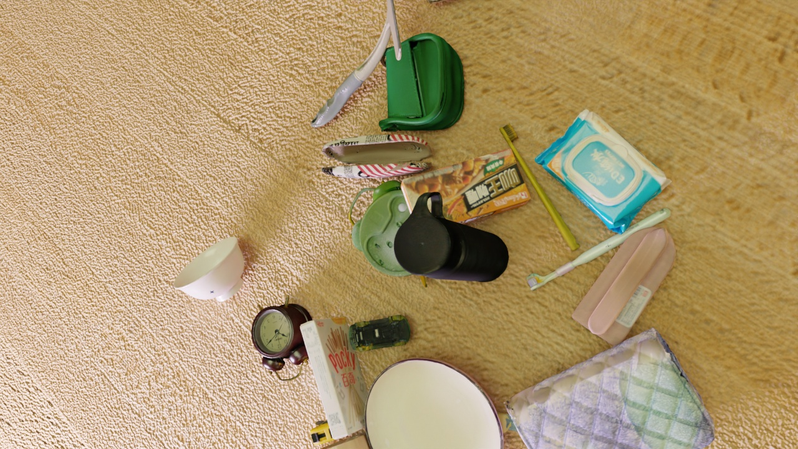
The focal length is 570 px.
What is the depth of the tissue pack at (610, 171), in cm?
69.1
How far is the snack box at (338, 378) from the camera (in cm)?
79.2
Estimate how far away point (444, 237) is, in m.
0.63
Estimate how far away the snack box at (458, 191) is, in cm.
74.1
